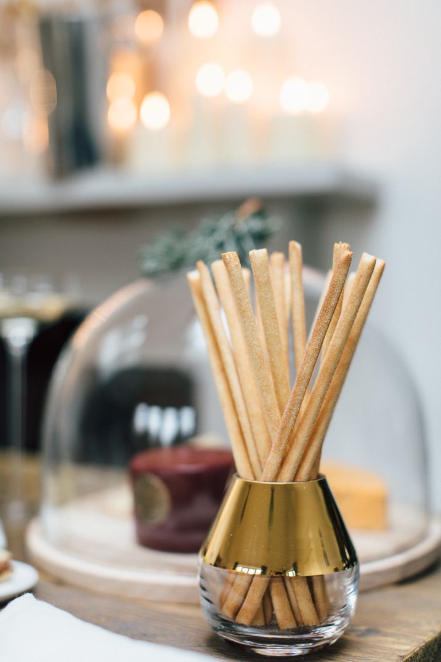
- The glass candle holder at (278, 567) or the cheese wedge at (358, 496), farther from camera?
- the cheese wedge
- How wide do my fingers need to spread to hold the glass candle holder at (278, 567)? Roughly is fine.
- approximately 8cm
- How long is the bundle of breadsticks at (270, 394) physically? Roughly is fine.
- approximately 20cm
